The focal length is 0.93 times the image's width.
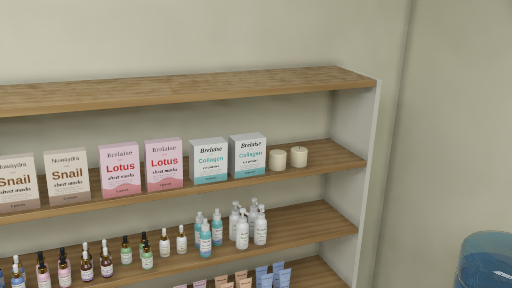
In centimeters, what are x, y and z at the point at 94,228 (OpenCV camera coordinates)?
(-56.8, 29.7, 168.6)

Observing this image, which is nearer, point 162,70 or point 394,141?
point 162,70

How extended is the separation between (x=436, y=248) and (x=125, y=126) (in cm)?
130.5

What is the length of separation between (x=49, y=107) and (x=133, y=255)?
62.0 cm

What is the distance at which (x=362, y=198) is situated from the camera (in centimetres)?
180.0

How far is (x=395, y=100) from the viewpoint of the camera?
80.55 inches

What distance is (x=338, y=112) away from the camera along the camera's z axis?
1.883 metres

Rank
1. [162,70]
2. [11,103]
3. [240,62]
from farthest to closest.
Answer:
[240,62] → [162,70] → [11,103]

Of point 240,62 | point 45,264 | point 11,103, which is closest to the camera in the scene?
point 11,103

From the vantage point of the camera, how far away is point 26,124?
1.480 meters

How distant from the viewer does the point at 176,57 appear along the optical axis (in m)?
1.599

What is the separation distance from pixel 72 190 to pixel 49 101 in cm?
26.2

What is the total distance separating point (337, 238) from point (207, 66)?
0.902 meters

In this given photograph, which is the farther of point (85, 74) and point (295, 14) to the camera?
point (295, 14)

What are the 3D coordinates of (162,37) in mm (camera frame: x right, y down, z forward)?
(-304, -346, 1559)

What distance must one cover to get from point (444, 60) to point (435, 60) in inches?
1.79

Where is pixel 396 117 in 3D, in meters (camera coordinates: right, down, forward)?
(0.607, -0.114, 2.070)

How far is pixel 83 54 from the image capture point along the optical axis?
147.8cm

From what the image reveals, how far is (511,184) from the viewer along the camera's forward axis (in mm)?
1583

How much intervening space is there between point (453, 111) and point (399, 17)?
17.21 inches

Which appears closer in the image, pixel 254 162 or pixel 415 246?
pixel 254 162

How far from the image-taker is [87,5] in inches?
56.57

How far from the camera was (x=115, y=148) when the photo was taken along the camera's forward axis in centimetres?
136.8
